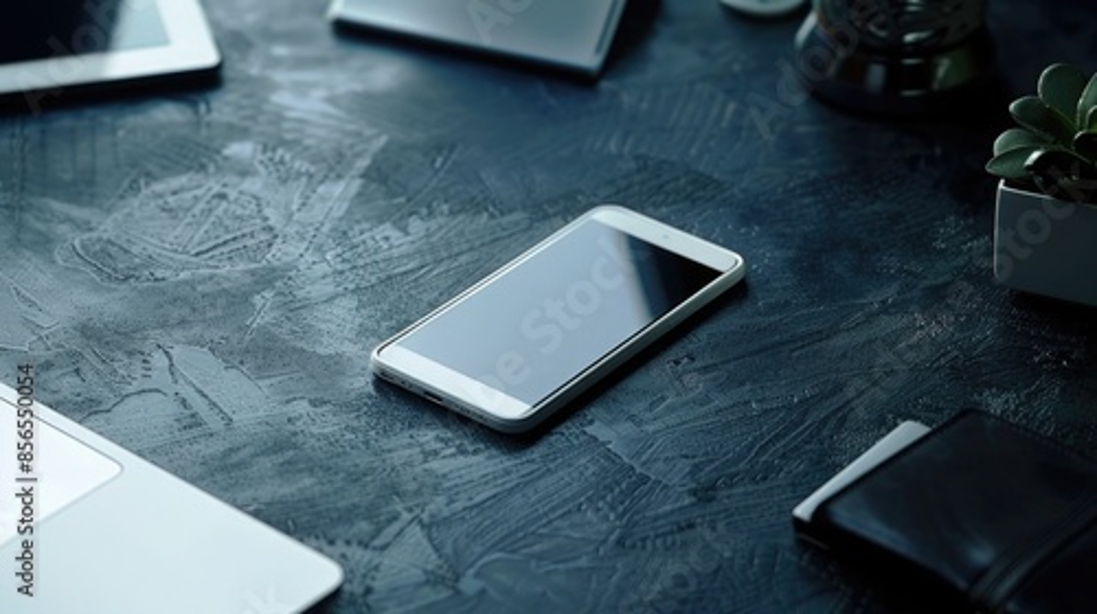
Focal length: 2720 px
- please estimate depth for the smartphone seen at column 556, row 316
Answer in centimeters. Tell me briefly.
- I'd estimate 95.1 centimeters.
